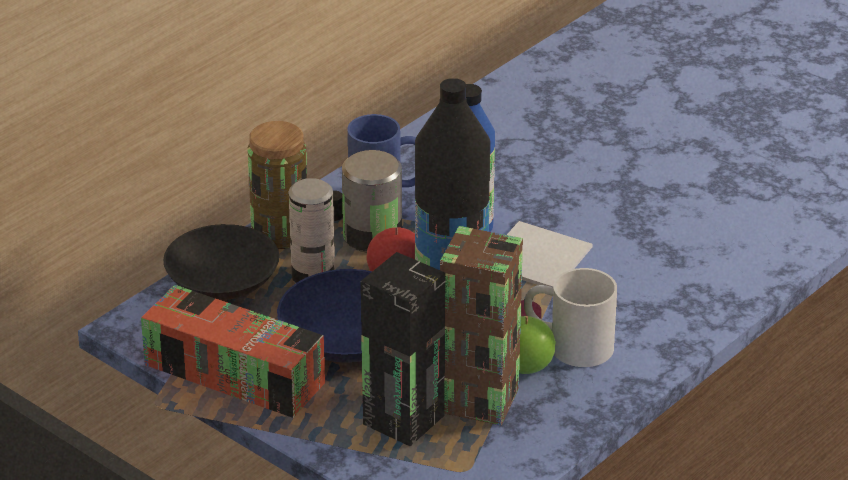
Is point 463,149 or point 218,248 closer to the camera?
point 463,149

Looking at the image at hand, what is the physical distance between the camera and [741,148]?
3420 mm

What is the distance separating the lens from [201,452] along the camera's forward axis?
3904mm

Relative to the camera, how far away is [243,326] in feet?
9.818

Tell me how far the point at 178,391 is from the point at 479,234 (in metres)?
0.410

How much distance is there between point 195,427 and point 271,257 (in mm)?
750

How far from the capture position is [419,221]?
3054mm

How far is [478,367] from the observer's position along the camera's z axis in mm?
2921

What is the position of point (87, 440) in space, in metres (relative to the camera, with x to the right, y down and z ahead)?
(-0.358, 0.213, 2.761)

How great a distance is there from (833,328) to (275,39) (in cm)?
141.4

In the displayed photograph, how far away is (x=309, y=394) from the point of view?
2.992 metres

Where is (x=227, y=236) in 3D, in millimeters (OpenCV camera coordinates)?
(-244, -4, 3217)

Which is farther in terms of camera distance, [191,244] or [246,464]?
[246,464]

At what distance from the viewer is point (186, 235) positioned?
10.500 ft

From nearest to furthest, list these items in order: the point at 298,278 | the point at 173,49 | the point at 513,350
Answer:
1. the point at 513,350
2. the point at 298,278
3. the point at 173,49

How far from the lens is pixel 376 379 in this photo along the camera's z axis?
9.538 ft

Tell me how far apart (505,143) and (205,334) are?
2.038 ft
